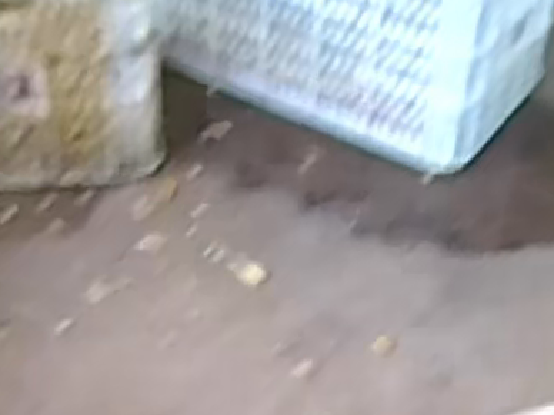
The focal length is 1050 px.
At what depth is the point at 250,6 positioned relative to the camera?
1.436 metres

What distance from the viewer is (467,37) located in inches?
50.23

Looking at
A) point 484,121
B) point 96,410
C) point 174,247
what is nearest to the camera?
point 96,410

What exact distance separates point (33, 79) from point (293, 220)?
1.106ft

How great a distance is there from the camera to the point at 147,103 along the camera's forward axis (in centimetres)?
129.5

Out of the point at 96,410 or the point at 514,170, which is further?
the point at 514,170

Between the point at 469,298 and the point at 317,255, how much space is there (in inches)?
7.24

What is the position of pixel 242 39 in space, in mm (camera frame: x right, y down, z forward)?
(-46, -231, 1465)

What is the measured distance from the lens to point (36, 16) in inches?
46.99

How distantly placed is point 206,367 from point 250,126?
1.429 feet

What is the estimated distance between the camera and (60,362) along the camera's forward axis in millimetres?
1072

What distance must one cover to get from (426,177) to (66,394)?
57.3 centimetres

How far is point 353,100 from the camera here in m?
1.408

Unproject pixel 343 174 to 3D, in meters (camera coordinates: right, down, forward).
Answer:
(0.087, -0.043, 1.364)

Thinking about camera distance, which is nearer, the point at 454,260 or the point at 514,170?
the point at 454,260

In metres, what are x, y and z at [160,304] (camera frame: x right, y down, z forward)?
(-0.122, 0.103, 1.136)

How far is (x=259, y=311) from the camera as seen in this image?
113.2 centimetres

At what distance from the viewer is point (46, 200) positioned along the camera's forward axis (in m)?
1.291

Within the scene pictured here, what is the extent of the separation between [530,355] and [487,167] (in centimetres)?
43.4

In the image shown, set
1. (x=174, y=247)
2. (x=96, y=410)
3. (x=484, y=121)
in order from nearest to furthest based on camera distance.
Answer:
(x=96, y=410)
(x=174, y=247)
(x=484, y=121)

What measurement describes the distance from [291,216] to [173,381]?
0.977 feet

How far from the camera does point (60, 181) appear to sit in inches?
51.44
